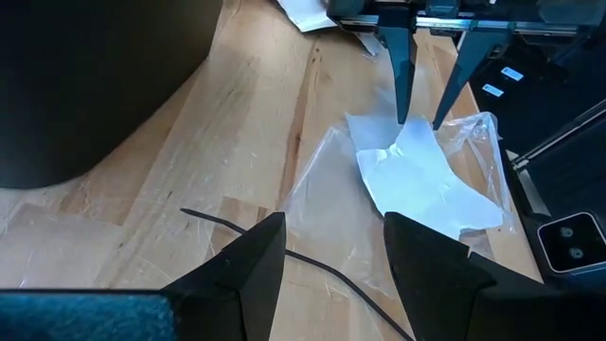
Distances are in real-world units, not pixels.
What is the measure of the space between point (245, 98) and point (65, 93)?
5.22 inches

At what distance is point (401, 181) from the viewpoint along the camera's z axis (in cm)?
24.9

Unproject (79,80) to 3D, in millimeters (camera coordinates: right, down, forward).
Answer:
(-89, -36, 119)

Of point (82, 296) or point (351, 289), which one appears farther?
point (351, 289)

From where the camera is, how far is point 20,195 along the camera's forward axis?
0.143 meters

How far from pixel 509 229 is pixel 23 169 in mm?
352

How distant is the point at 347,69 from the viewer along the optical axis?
32.0cm

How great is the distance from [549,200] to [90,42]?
227.2 cm

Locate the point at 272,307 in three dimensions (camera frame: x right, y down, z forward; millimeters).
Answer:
(-9, 37, 85)

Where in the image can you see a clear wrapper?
(326, 175)

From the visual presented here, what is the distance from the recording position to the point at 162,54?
17.0 centimetres

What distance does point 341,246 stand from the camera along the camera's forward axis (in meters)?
0.199

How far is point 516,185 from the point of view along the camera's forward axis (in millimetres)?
328

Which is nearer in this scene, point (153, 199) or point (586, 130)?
point (153, 199)

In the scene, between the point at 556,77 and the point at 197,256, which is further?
the point at 556,77

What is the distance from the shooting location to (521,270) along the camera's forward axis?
25.7cm

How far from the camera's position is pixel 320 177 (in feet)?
0.735

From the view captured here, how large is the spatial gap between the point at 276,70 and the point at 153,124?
0.399 feet
